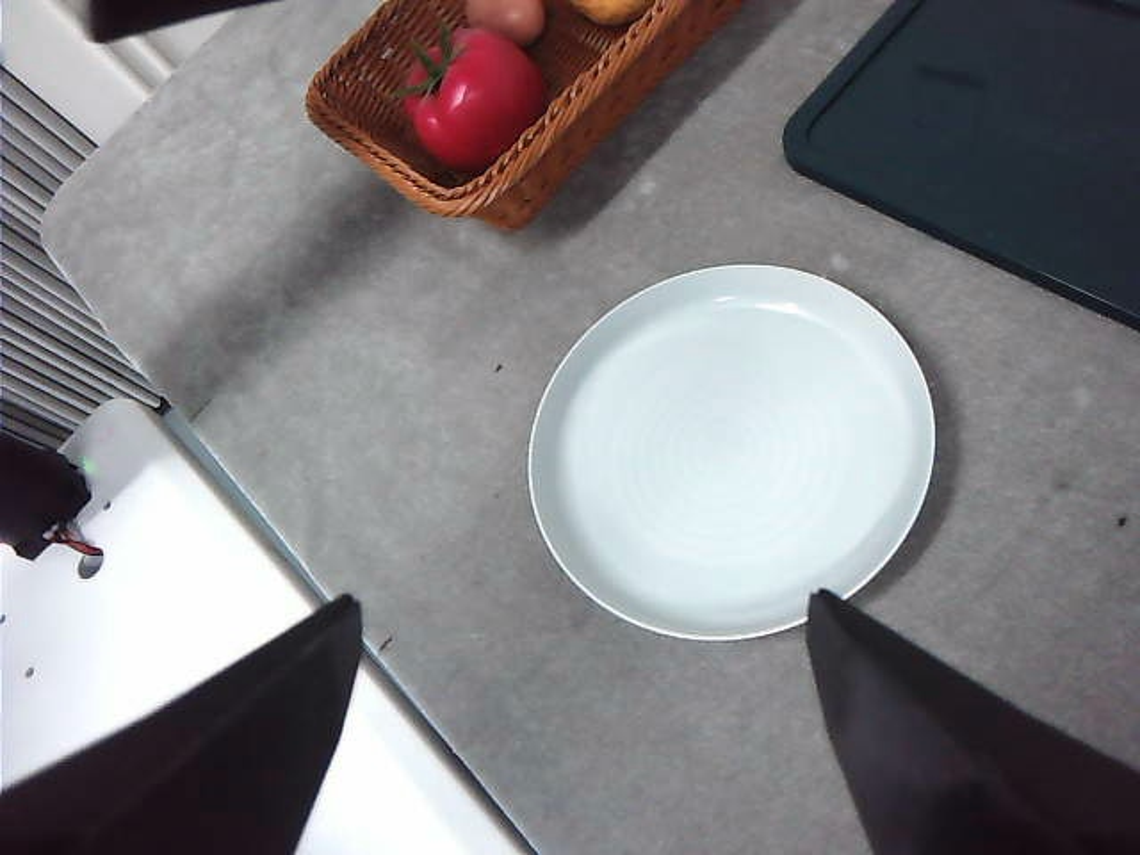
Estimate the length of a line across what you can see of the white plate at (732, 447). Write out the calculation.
Physical span: about 18.5 cm
Edge pixels: (550, 553), (910, 350)
Span in pixels = sqrt((910 - 550)^2 + (553 - 350)^2) = 413 px
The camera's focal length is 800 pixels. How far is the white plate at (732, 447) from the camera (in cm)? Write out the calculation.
Distance = focal length * physical span / span in pixels = 800 * 18.5 / 413 = 35.8 cm
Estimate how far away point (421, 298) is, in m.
0.495
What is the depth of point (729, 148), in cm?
45.8
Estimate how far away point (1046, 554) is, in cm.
31.9
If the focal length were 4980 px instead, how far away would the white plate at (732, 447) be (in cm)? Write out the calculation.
Distance = focal length * physical span / span in pixels = 4980 * 18.5 / 413 = 223.1 cm
